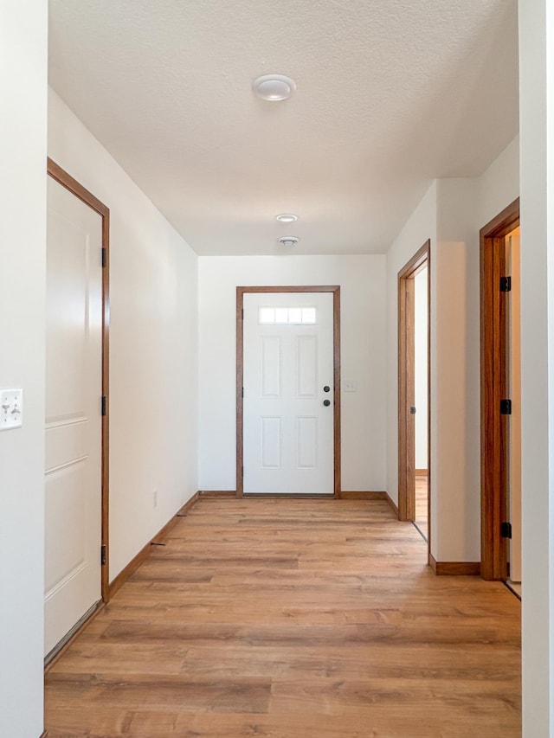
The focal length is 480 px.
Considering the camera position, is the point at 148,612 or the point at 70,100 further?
the point at 148,612

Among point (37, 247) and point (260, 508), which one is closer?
point (37, 247)

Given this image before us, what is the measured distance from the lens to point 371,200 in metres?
3.25

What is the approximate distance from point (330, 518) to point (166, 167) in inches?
117

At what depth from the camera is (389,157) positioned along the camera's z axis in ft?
8.46

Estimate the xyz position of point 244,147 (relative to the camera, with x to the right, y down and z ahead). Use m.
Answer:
(-0.17, -1.13, 2.45)

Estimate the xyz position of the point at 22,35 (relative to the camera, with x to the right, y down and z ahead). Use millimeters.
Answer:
(-741, -969, 1395)

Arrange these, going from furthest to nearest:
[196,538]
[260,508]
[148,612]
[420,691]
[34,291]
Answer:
[260,508] → [196,538] → [148,612] → [420,691] → [34,291]

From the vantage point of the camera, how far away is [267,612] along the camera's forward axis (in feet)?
7.93

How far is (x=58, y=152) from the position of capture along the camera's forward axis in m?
2.02

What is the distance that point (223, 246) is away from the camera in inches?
175

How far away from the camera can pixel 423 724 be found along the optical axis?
1.64 m

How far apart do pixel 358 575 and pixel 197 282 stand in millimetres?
3135

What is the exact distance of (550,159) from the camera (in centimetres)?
128

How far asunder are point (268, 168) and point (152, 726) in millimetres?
2620

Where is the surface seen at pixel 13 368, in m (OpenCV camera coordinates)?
(-0.75, 0.00, 1.37)

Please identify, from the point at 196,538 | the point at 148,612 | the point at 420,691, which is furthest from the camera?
the point at 196,538

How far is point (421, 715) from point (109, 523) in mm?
1690

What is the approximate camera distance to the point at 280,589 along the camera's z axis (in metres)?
2.68

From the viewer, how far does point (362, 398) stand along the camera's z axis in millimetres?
4770

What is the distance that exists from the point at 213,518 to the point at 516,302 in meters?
2.86

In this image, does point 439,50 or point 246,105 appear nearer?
point 439,50

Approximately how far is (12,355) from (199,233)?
2.87 metres
